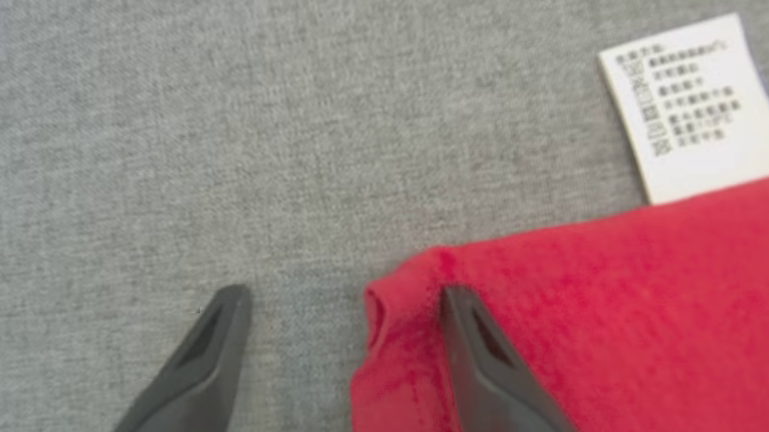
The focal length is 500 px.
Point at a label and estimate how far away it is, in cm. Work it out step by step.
Location: (698, 104)
Endpoints: (671, 30), (726, 185)
Size in pixels = sqrt((726 - 671)**2 + (185 - 30)**2) = 164 px
Physical size ~ 3.1 cm
Distance = focal length * physical size / size in pixels = 500 * 3.1 / 164 = 9.5 cm
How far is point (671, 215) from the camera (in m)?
0.090
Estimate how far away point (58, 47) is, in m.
0.112
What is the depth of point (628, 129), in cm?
9.3
